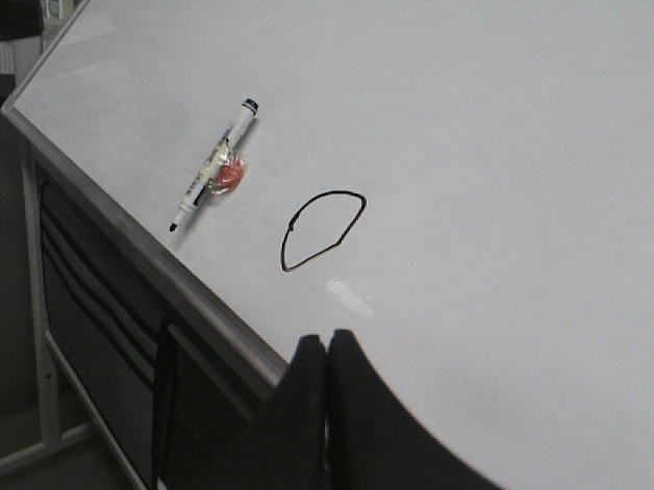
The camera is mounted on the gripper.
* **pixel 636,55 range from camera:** 33.3 cm
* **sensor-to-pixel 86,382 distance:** 86.6 cm
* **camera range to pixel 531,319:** 30.2 cm
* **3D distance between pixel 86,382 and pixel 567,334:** 80.6 cm
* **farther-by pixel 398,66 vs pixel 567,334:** 13.3 cm
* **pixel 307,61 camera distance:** 47.7 cm
